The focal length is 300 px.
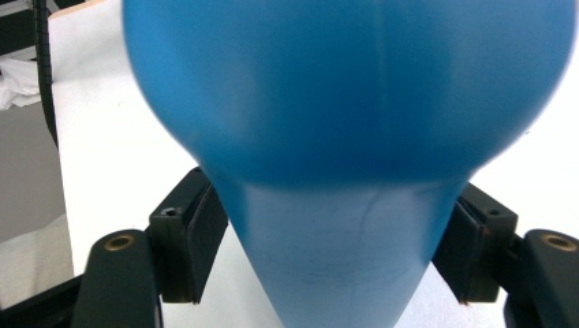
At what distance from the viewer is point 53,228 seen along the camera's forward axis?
0.36m

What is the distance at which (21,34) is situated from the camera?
134.0cm

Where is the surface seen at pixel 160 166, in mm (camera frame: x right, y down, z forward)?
(-102, 2, 234)

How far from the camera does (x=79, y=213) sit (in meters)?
0.21

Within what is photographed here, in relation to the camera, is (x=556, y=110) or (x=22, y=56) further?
(x=22, y=56)

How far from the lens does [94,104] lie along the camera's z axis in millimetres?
294

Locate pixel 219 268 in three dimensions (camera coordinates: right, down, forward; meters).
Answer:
(-0.042, 0.063, 0.179)

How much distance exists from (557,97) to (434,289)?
0.637 ft

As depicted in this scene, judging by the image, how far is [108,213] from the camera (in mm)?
212

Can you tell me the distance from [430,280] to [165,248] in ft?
0.49

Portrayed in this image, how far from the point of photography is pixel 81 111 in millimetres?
289

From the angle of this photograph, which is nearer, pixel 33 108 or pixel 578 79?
pixel 578 79

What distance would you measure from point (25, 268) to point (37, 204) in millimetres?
967

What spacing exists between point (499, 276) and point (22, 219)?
1.39m

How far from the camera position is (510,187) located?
19.0 centimetres

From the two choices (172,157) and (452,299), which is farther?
(172,157)

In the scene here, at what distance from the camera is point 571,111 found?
223 millimetres
